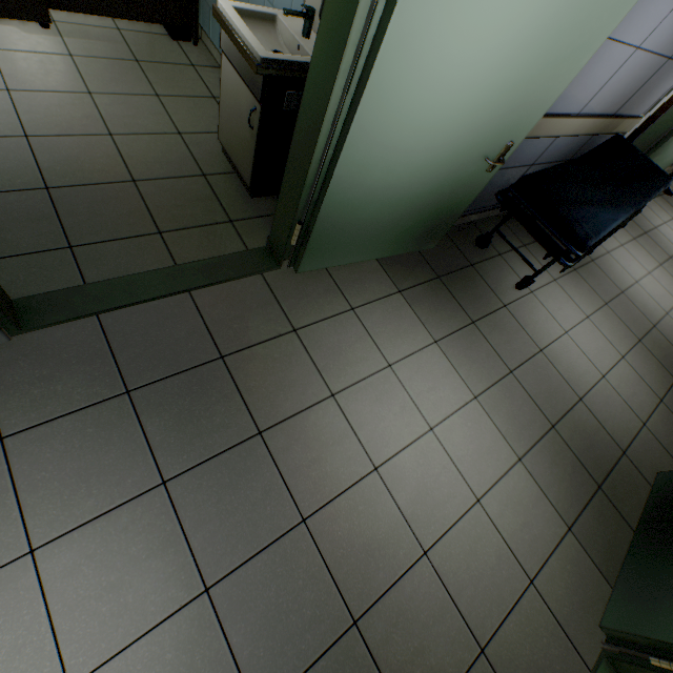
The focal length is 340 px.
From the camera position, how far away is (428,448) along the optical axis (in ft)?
7.08

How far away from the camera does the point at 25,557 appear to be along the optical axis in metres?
1.33

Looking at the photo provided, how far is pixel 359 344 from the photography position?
2369 millimetres

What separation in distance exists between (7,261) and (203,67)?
276 cm

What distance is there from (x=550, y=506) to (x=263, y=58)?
10.8ft

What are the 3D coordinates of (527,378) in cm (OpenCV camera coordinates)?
(157, 34, 277)

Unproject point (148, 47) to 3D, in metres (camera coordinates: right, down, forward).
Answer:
(-1.79, -2.75, 3.21)

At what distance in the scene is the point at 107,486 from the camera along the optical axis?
1525mm

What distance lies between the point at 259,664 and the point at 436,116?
267 centimetres

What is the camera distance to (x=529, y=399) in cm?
267

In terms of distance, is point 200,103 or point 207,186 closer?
point 207,186

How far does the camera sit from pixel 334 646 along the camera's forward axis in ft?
4.99

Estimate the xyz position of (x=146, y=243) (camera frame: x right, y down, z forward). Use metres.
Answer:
(-1.23, -0.60, 2.19)

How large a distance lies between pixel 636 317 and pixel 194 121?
5.04m

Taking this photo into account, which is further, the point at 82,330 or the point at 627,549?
the point at 627,549

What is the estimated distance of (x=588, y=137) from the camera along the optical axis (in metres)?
3.45

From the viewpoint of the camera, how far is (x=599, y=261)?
421 cm

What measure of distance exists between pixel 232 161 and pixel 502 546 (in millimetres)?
3266

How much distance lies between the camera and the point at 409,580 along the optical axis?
175cm

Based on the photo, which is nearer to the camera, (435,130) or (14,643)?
(14,643)

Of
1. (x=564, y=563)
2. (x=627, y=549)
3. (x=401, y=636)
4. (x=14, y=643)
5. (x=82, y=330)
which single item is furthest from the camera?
(x=627, y=549)

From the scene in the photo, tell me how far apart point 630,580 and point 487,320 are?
1.92 m

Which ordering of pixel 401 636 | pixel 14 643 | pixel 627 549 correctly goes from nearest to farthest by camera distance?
pixel 14 643 < pixel 401 636 < pixel 627 549
